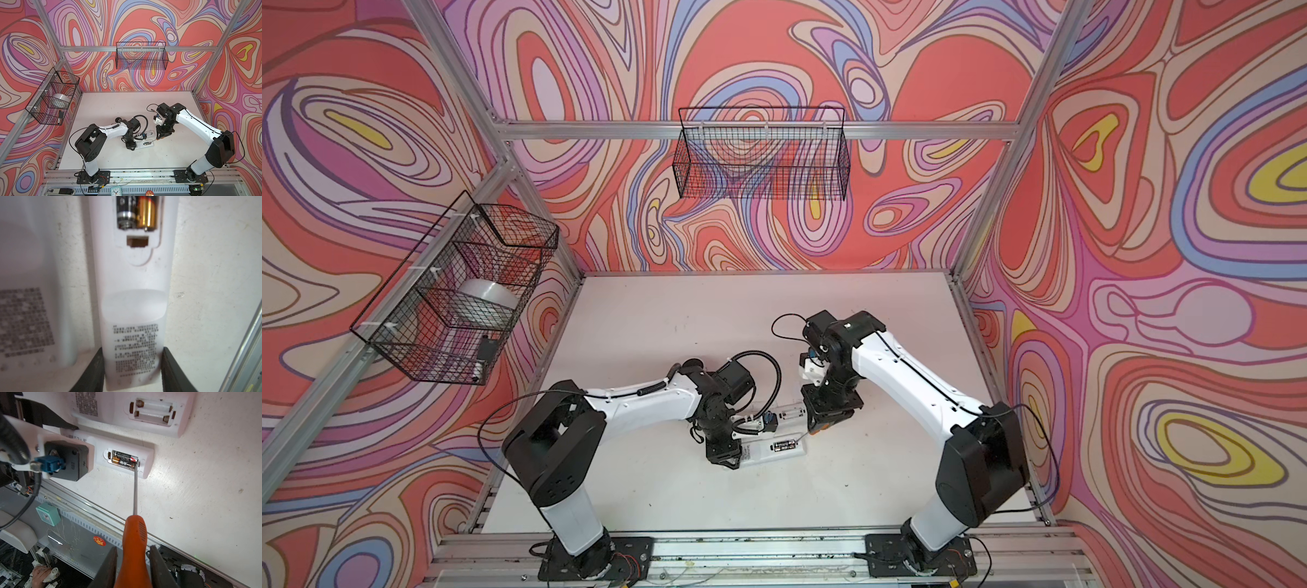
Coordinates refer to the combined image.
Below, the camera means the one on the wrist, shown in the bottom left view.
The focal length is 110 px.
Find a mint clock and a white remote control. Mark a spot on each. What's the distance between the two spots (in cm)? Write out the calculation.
Mint clock: at (48, 514), depth ≈ 34.6 cm
White remote control: at (146, 459), depth ≈ 17.7 cm
Gap in the image plane ≈ 31.1 cm
Depth gap = 34.6 − 17.7 = 16.9 cm
Distance = √(gap in the image plane² + depth gap²) = √(31.1² + 16.9²) = 35.4 cm
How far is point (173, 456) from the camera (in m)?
0.177
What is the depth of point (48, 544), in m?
0.588
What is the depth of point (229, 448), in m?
0.149
